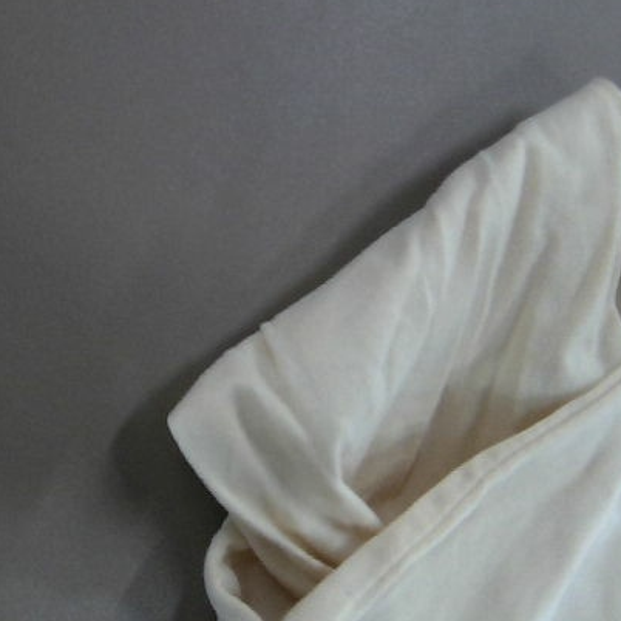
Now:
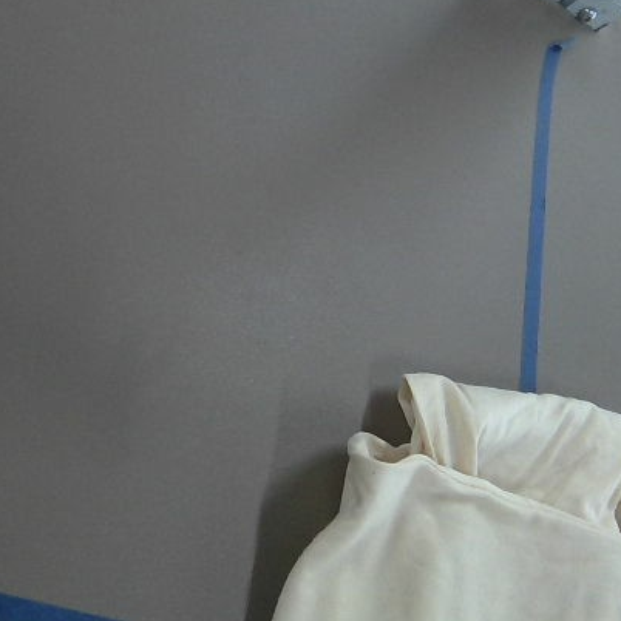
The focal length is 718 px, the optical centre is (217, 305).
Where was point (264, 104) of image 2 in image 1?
out of view
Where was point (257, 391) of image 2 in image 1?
out of view
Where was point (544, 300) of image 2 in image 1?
out of view
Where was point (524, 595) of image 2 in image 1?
out of view
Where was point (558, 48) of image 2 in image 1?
out of view
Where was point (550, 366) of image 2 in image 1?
out of view
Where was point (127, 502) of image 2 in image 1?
out of view
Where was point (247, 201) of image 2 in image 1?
out of view
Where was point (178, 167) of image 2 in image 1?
out of view
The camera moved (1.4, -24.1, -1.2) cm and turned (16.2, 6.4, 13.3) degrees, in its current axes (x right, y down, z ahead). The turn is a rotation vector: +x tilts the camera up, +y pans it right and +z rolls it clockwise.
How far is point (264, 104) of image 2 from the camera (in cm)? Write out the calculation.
In image 1: out of view, so can't triangulate
Estimated depth ≈ 30.4 cm
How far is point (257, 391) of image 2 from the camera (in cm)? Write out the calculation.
In image 1: out of view, so can't triangulate
Estimated depth ≈ 26.6 cm
